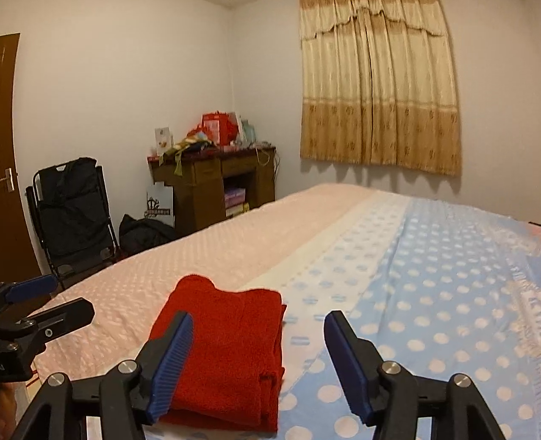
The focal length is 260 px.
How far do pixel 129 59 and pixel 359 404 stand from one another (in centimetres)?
244.3

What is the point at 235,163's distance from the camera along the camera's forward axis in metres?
2.193

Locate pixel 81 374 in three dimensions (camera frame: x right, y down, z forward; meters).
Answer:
(-0.275, 0.217, 0.251)

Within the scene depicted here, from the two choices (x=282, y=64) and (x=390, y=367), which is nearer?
(x=390, y=367)

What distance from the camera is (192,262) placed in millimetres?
611

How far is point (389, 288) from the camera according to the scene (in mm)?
488

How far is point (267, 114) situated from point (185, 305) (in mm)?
2581

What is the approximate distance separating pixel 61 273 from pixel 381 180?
104.95 inches

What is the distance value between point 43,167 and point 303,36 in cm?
248.1

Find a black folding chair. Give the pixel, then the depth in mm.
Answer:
[72,214], 1408 mm

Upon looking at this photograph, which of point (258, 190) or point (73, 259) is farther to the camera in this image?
point (258, 190)

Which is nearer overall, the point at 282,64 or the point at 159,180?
the point at 159,180

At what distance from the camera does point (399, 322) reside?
15.12 inches

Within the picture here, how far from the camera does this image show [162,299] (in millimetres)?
453

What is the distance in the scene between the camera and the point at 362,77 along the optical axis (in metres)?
1.916

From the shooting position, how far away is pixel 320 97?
7.201ft

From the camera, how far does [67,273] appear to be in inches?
54.00

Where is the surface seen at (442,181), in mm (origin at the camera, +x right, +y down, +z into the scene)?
(1458, -360, 1841)
